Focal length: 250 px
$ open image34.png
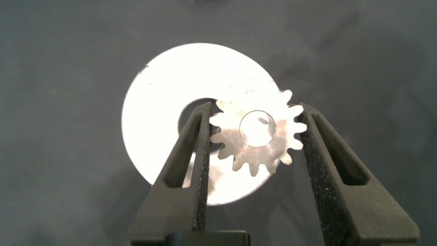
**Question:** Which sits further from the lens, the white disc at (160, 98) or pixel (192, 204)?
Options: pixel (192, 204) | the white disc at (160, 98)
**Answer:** the white disc at (160, 98)

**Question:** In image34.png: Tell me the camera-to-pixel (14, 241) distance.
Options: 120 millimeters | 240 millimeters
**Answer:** 240 millimeters

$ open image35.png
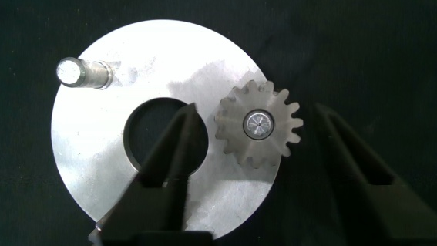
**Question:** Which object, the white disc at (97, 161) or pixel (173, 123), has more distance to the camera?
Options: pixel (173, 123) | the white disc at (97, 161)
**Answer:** the white disc at (97, 161)

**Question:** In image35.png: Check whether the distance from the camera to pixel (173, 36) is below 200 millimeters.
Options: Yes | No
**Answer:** Yes

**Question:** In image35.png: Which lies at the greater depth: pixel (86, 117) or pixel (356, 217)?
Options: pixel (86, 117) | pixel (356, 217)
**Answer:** pixel (86, 117)

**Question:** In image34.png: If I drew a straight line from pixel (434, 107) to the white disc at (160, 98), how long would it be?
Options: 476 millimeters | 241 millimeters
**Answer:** 241 millimeters

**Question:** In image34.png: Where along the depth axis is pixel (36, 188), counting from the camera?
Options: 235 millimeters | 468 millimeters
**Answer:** 235 millimeters

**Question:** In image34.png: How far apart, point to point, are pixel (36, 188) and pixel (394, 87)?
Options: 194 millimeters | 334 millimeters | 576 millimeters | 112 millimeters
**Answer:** 334 millimeters

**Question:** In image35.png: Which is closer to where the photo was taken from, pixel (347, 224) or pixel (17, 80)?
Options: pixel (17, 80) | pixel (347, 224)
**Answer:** pixel (347, 224)

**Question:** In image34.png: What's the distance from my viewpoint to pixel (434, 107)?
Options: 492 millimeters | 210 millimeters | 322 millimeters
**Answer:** 210 millimeters

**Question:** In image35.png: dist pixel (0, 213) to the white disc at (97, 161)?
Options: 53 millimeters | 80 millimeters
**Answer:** 80 millimeters

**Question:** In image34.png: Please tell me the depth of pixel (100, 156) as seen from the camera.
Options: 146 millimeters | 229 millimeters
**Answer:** 229 millimeters

